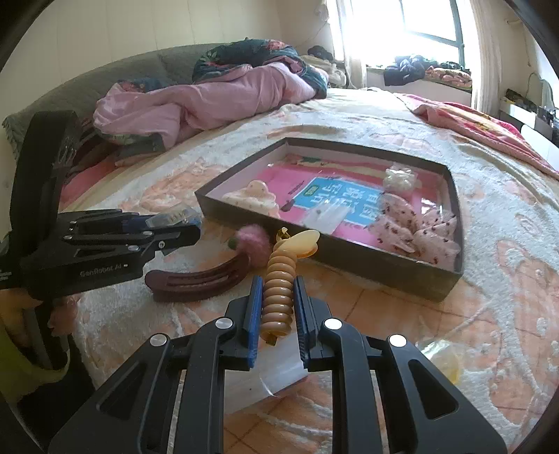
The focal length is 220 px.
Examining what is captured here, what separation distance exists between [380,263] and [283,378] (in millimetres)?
110

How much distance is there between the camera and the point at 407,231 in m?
0.164

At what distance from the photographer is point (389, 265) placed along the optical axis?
0.149 m

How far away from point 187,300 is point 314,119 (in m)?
0.642

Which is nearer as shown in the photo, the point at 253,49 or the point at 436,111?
the point at 436,111

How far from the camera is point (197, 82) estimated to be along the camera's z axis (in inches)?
26.73

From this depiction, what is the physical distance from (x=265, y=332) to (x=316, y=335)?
30 mm

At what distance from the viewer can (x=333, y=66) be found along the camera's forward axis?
1684 mm

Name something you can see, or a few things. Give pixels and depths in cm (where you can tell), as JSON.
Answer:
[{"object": "dark brown hair clip", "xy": [199, 278], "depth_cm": 18.7}, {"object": "pink pompom tie", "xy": [253, 244]}, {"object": "yellowish bag", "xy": [440, 360]}, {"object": "box", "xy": [349, 253], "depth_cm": 16.6}, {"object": "clear plastic bag", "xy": [269, 377]}]

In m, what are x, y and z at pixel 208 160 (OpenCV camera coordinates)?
(-0.159, -0.161, 0.464)

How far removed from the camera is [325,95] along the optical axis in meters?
1.029

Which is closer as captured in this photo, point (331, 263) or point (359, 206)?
point (331, 263)

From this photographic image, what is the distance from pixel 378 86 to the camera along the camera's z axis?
77.10 inches

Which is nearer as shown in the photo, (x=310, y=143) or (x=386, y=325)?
(x=386, y=325)

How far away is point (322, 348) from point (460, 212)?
20.9 centimetres

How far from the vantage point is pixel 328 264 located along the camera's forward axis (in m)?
0.192

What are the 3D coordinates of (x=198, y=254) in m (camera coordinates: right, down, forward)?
(-0.086, 0.028, 0.225)

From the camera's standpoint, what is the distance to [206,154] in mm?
491
